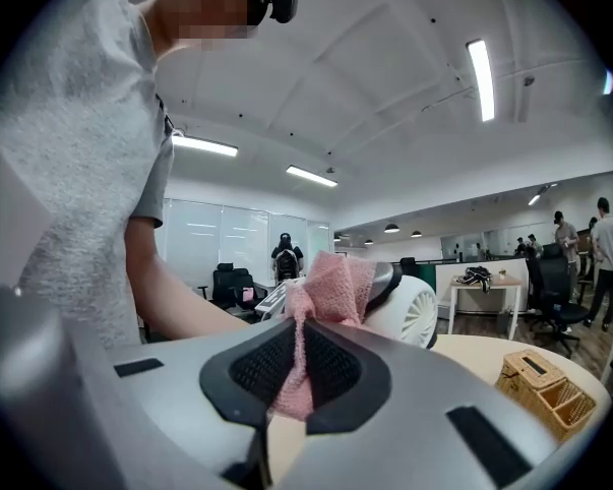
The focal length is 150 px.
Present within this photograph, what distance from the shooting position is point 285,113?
2189 millimetres

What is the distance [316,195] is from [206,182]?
3.200 m

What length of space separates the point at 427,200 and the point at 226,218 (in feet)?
14.325

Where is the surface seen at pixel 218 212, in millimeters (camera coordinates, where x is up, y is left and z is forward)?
(717, 1978, 3106)

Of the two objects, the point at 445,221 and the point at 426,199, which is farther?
the point at 445,221

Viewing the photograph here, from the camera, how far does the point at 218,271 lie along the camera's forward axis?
9.112 ft

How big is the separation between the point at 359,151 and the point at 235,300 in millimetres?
4146

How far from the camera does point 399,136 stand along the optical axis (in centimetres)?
261.3

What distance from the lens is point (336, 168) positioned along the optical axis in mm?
3710

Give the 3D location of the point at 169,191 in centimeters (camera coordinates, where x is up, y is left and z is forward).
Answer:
(113.4, 291.1, 249.3)

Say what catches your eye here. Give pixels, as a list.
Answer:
- fan (414, 307)
- pink cloth (332, 287)

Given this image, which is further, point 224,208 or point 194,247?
point 224,208

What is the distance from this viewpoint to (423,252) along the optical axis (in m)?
5.061

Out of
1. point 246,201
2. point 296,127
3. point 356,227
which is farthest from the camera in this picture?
point 356,227

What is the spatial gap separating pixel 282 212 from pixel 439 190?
12.132ft

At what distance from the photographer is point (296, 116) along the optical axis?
7.468 ft

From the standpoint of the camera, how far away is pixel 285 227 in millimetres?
3991

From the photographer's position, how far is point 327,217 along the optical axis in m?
4.946
